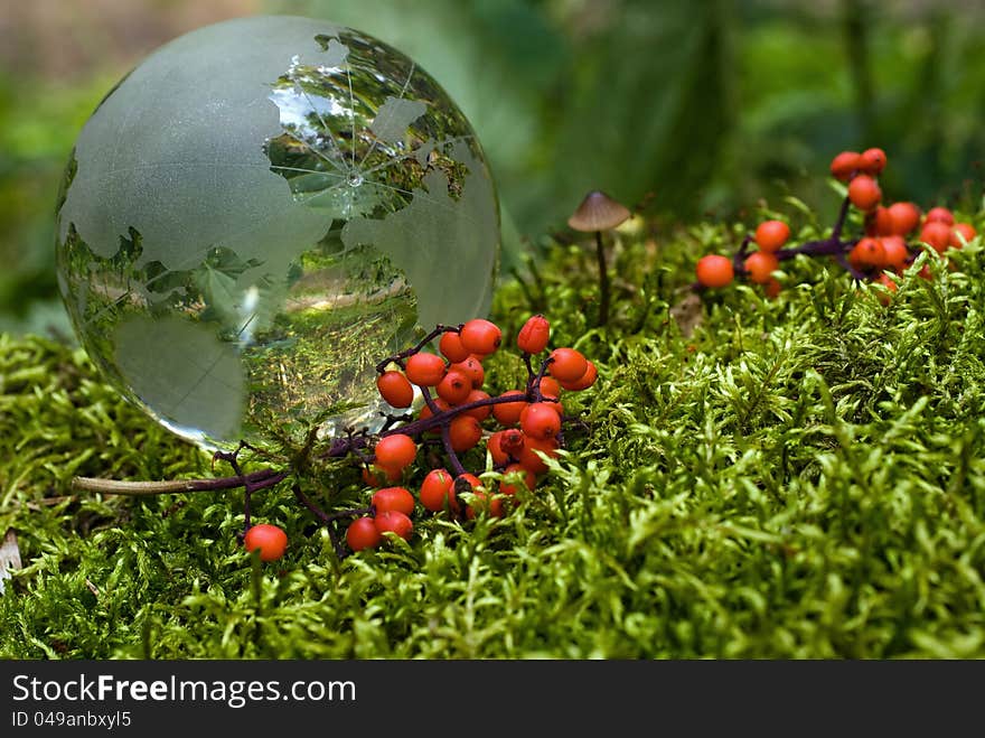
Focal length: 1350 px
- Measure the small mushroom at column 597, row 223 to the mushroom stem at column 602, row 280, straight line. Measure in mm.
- 26 mm
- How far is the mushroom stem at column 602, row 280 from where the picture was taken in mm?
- 281 mm
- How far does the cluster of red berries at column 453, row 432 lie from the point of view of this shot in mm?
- 239 mm
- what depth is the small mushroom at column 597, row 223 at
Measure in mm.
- 257 mm
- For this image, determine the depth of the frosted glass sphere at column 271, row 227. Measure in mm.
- 237 mm
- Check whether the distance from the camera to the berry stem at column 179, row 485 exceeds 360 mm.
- nope
